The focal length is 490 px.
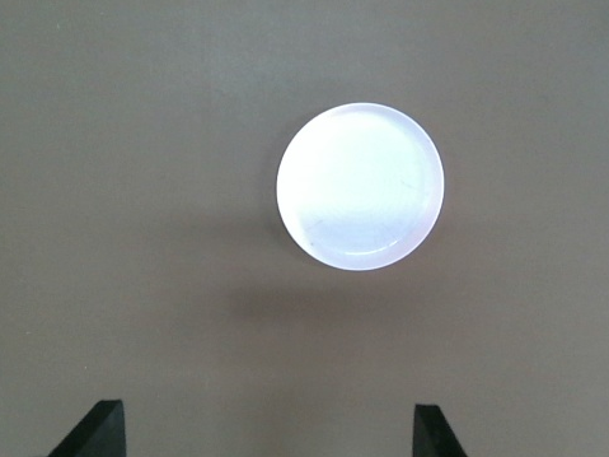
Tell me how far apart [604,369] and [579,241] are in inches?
6.94

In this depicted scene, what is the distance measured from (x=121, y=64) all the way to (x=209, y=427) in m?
0.441

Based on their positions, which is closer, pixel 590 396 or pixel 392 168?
pixel 392 168

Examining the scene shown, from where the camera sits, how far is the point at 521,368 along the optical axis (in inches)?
24.07

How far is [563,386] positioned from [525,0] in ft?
1.521

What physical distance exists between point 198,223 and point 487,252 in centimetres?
33.9

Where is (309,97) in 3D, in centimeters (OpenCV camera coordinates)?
(0.5, -14.3, 53.9)

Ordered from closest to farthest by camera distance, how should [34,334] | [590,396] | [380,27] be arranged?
[380,27]
[34,334]
[590,396]

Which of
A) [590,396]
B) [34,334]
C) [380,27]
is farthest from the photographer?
[590,396]

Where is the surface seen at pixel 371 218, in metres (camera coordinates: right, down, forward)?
(0.077, -0.012, 0.565)

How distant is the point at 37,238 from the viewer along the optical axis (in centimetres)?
56.0

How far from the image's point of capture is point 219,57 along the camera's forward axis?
0.527m

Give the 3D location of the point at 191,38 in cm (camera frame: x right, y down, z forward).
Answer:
(-12.0, -20.0, 52.2)

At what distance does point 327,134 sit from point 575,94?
281mm

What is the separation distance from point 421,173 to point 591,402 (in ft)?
1.243

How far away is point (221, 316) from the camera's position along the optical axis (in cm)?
58.6

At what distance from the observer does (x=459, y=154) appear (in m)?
0.556

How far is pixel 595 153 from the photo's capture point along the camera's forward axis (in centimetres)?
56.1

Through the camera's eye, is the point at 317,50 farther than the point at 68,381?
No

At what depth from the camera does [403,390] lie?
24.11 inches

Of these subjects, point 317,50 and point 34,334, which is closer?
point 317,50

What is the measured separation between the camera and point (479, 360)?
60.7 centimetres

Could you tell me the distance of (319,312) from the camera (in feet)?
1.932
